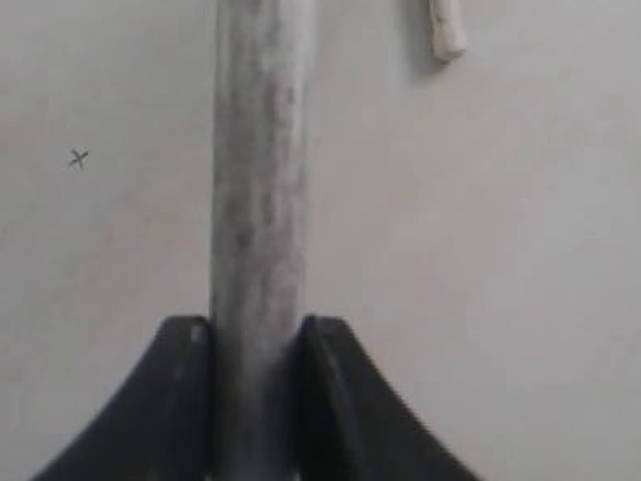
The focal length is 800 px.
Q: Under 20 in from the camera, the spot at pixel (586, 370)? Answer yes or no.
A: Yes
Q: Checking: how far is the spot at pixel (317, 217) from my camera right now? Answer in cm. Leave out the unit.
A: 35.6
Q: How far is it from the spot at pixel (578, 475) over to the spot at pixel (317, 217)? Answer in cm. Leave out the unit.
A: 16.4
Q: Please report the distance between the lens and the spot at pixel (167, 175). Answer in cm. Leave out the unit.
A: 34.3
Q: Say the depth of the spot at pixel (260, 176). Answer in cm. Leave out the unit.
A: 10.7
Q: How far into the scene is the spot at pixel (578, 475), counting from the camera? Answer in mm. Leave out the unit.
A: 383
